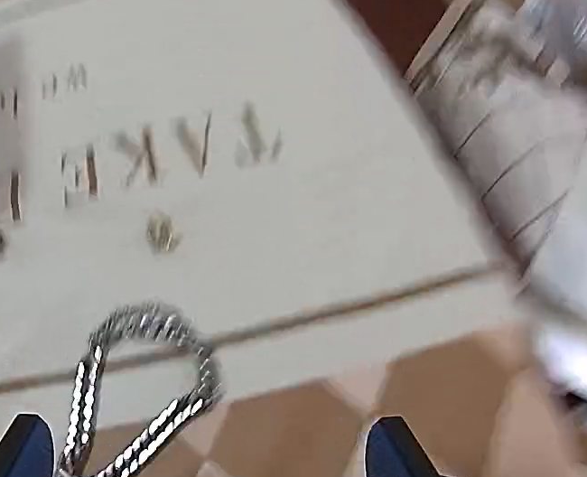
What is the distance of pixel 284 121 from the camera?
24.6cm

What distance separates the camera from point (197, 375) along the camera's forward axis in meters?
0.20

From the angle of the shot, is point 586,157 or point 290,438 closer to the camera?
point 290,438

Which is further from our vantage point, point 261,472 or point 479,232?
point 479,232

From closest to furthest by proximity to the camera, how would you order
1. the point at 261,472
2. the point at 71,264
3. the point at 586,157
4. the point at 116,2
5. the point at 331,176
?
the point at 261,472, the point at 71,264, the point at 331,176, the point at 116,2, the point at 586,157

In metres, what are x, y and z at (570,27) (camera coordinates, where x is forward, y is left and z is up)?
(0.647, -0.380, 0.284)

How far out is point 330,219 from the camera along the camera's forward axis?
8.83 inches

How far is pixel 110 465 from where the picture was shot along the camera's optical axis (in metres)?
0.18

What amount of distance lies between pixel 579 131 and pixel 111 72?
51.9cm

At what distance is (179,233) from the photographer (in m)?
0.22

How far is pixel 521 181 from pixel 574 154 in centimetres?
7.7

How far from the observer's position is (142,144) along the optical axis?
239mm

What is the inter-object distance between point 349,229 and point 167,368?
0.292 ft

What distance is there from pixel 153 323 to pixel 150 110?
0.337ft

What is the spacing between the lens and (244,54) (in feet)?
0.86

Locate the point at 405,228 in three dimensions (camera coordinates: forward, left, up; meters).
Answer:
(0.223, -0.046, 0.005)

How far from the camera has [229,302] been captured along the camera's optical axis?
0.21 metres

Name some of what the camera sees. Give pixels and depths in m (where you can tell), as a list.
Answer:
- tiny earring (161, 233): 0.219 m
- cream runner (303, 209): 0.226 m
- thick silver chain (145, 394)
